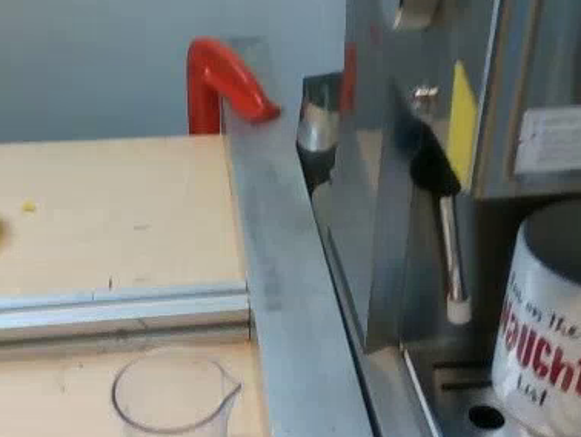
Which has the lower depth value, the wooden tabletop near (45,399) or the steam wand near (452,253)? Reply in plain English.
Of the wooden tabletop near (45,399) and the steam wand near (452,253), the shallower in depth is the steam wand.
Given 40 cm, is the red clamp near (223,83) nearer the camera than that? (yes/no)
No.
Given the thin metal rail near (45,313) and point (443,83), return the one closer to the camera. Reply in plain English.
Between the thin metal rail near (45,313) and point (443,83), the one closer to the camera is point (443,83).
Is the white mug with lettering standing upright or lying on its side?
Standing upright
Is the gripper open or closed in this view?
The gripper's fingers can't be made out in this view, so it isn't possible to say whether it is open or closed.
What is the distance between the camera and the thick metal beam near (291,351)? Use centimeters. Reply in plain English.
Seen from the camera, the thick metal beam near (291,351) lies at a depth of 52.0 cm.
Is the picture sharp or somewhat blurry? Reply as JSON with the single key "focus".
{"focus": "somewhat blurry"}
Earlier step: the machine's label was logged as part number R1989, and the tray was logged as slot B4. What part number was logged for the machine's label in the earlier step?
The part number logged for the machine's label was R1989.
